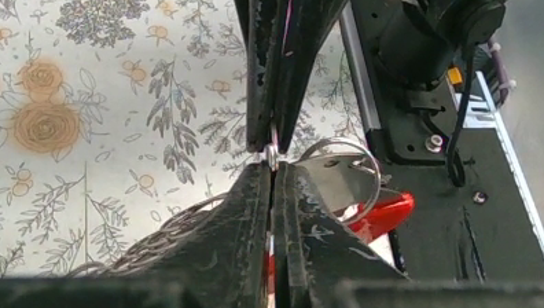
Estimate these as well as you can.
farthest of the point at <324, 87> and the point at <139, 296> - The point at <324, 87>.
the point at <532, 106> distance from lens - 53.0 centimeters.
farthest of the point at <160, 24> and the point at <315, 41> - The point at <160, 24>.
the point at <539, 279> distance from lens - 43.1 centimeters.
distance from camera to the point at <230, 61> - 47.1 centimeters.
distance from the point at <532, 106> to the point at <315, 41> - 45.3 centimeters.
